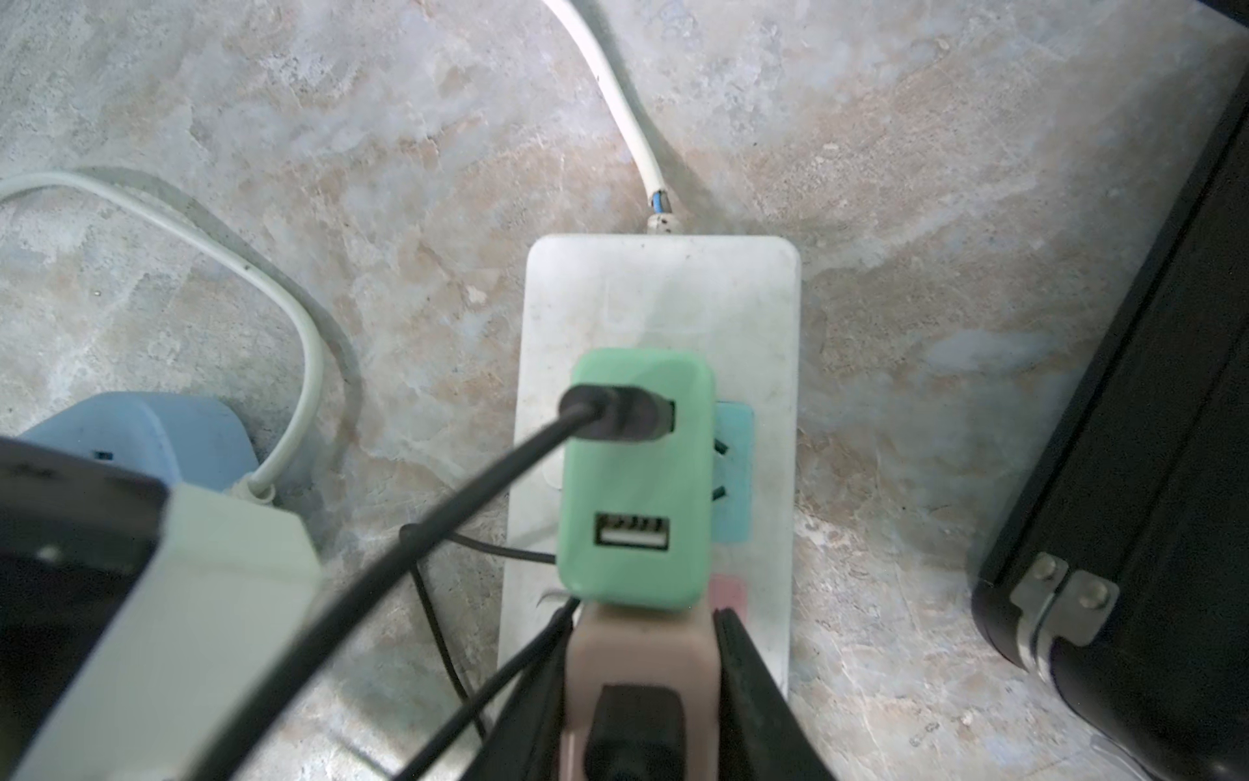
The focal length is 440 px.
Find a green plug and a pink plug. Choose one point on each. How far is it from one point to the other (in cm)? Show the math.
Green plug: at (635, 472), depth ≈ 7.2 cm
Pink plug: at (635, 650), depth ≈ 7.1 cm
Offset across the image ≈ 2.7 cm
Depth offset = 7.2 - 7.1 = 0.1 cm
Straight-line distance = √(offset across the image² + depth offset²) = √(2.7² + 0.1²) = 2.7 cm
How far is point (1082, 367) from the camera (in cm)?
13.6
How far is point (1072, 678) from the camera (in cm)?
9.0
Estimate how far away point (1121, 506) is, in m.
0.10
